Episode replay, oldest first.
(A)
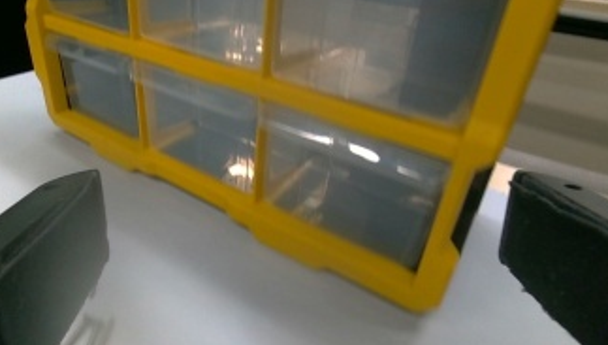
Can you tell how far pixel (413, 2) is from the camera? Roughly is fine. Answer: The depth of pixel (413, 2) is 19 cm.
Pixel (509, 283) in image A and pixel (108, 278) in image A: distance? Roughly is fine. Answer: The estimated distance from pixel (108, 278) in image A to pixel (509, 283) in image A is 27 cm.
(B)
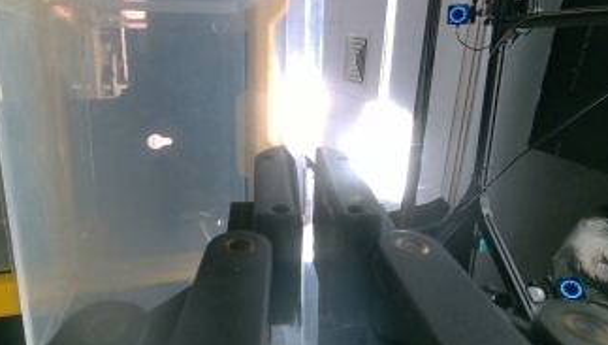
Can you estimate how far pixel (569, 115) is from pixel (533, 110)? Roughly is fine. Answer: Pixel (533, 110) and pixel (569, 115) are 15 cm apart.
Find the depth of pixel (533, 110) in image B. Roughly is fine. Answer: The camera sees pixel (533, 110) in image B at a depth of 216 cm.
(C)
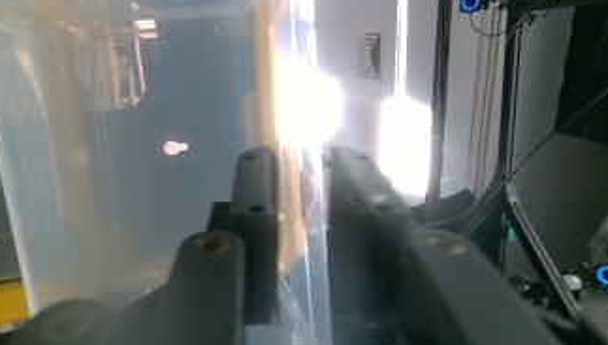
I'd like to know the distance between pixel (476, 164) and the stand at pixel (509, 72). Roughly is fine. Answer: The distance separating pixel (476, 164) and the stand at pixel (509, 72) is roughly 92 cm.
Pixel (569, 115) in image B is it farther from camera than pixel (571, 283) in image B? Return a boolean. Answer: true
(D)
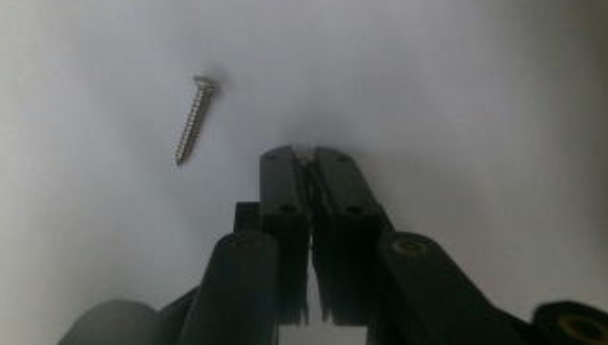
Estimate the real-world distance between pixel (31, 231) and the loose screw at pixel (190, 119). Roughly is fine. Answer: Measured in 3D, the distance from pixel (31, 231) to the loose screw at pixel (190, 119) is 6 cm.
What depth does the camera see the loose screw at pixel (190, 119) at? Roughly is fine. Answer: Looking through the camera, the loose screw at pixel (190, 119) is about 11 cm away.
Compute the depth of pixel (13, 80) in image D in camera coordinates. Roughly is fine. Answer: Along the camera's viewing axis, pixel (13, 80) in image D is 10 cm out.
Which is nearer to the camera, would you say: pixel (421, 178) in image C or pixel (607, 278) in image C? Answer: Looking at pixel (421, 178) in image C and pixel (607, 278) in image C, what sits nearer the lens is pixel (607, 278) in image C.
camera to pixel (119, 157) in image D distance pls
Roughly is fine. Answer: The distance from the camera to pixel (119, 157) in image D is 11 cm.
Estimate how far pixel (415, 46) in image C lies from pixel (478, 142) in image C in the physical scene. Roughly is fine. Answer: Between pixel (478, 142) in image C and pixel (415, 46) in image C, the distance is 64 cm.
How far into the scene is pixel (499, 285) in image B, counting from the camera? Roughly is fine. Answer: The camera's distance to pixel (499, 285) in image B comes out to 145 cm.
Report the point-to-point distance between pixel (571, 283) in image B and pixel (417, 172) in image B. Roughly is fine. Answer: The 3D distance between pixel (571, 283) in image B and pixel (417, 172) in image B comes to 65 cm.
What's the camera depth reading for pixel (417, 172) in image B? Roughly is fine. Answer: The distance between the lens and pixel (417, 172) in image B is 181 cm.
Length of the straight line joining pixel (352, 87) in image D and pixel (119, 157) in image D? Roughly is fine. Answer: Measured point to point, pixel (352, 87) in image D and pixel (119, 157) in image D are 7 cm apart.
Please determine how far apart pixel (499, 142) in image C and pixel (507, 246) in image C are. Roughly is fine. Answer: Going straight from pixel (499, 142) in image C to pixel (507, 246) in image C covers 36 cm.
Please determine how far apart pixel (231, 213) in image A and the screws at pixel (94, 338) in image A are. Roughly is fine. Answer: Going straight from pixel (231, 213) in image A to the screws at pixel (94, 338) in image A covers 12 cm.
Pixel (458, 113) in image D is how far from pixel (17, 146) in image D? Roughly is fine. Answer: Straight-line distance, pixel (17, 146) in image D to pixel (458, 113) in image D: 12 cm.
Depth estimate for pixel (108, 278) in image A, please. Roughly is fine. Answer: In camera coordinates, pixel (108, 278) in image A has a depth of 26 cm.
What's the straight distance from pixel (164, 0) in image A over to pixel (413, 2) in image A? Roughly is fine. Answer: The straight-line distance between pixel (164, 0) in image A and pixel (413, 2) in image A is 17 cm.
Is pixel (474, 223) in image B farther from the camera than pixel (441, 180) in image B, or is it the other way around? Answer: Checking pixel (474, 223) in image B against pixel (441, 180) in image B, the farther from the camera turns out to be pixel (441, 180) in image B.
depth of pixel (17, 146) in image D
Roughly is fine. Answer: The distance between the lens and pixel (17, 146) in image D is 11 cm.
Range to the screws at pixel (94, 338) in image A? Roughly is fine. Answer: Measured from the camera, the screws at pixel (94, 338) in image A is 22 cm away.
